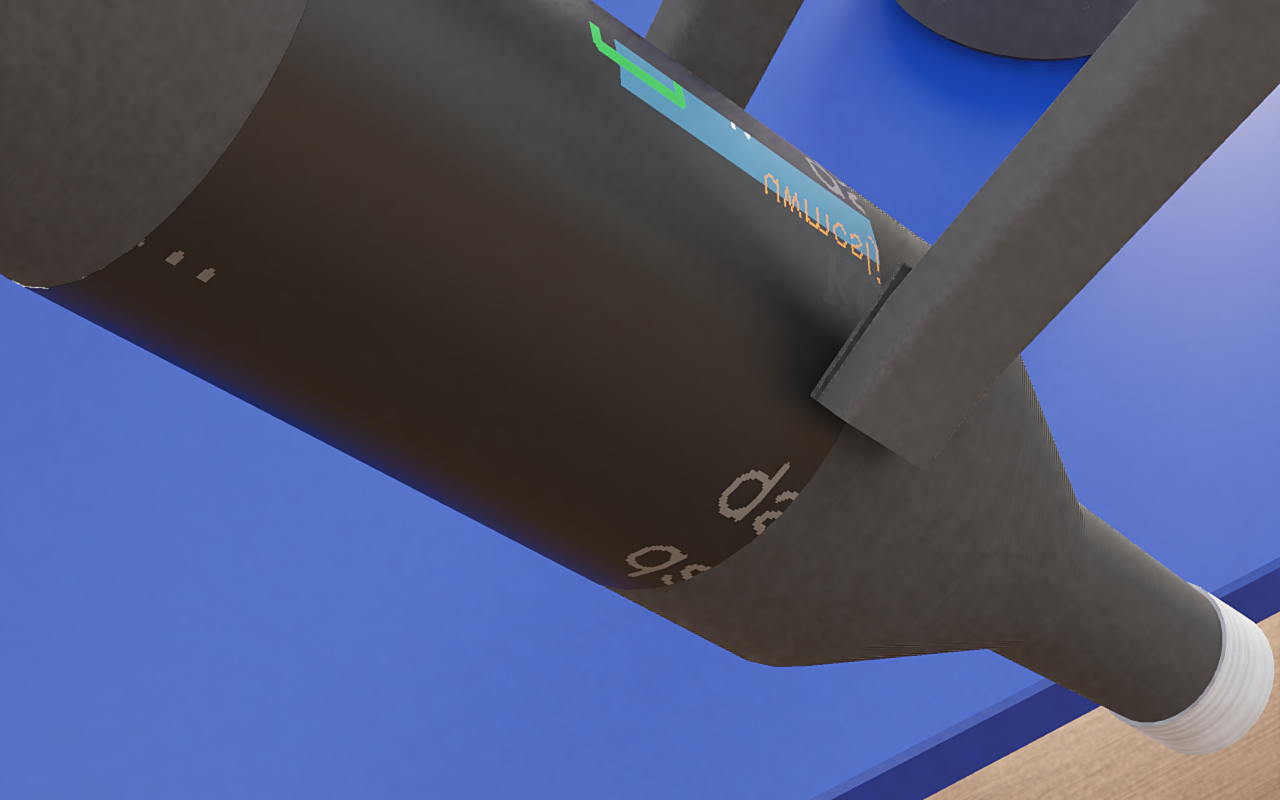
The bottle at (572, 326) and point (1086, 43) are 0.617 metres apart.
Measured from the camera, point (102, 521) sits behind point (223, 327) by 0.414 metres.
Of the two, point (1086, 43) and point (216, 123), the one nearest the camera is point (216, 123).
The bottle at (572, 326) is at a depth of 0.347 metres.
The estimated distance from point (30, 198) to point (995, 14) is 0.652 metres.
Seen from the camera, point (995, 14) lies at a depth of 0.918 metres.
